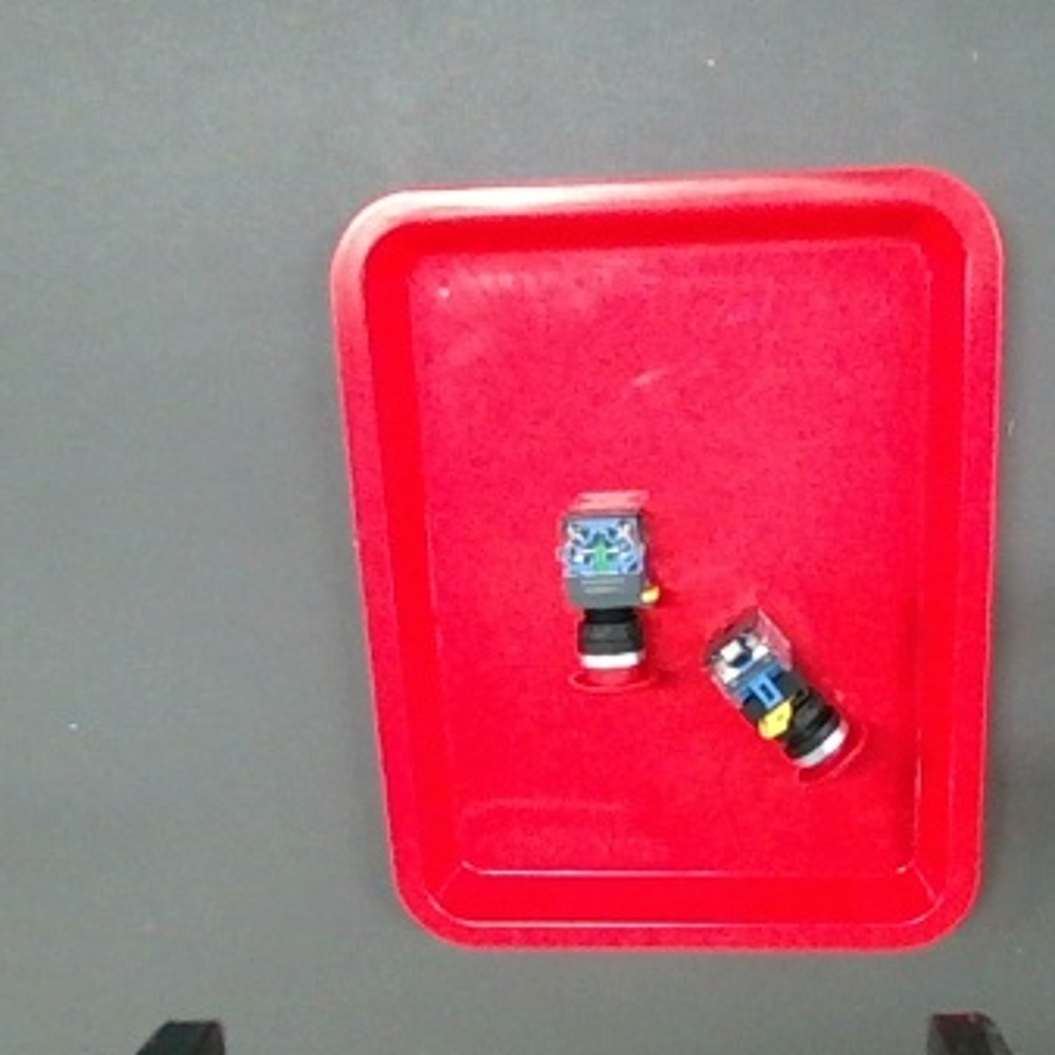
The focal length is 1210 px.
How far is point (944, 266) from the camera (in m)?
0.483
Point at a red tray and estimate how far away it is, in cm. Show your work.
Pixel: (756, 348)
Endpoints: (667, 182), (667, 944)
Apparent span = 944 - 182 = 762 px
Real span: about 32.9 cm
Depth = focal length * real span / apparent span = 1210 * 32.9 / 762 = 52.2 cm
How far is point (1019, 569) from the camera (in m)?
0.523
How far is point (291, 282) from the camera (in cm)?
51.3
